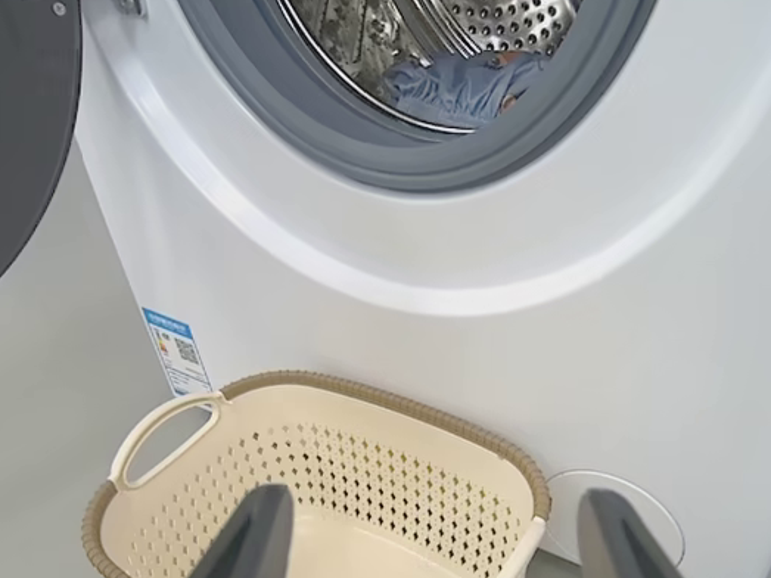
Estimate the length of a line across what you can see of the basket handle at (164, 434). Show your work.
True size ≈ 9.6 cm
Edges: (109, 479), (217, 392)
Size in pixels = √((217 - 109)² + (479 - 392)²) = 139 px
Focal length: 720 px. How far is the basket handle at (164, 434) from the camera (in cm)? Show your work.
Depth = focal length · true size / size in pixels = 720 · 9.6 / 139 = 49.7 cm
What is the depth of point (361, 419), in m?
0.534
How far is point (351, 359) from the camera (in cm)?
52.4
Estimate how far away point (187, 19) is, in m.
0.445
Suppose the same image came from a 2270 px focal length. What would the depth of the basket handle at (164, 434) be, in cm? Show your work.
Depth = focal length · true size / size in pixels = 2270 · 9.6 / 139 = 156.8 cm
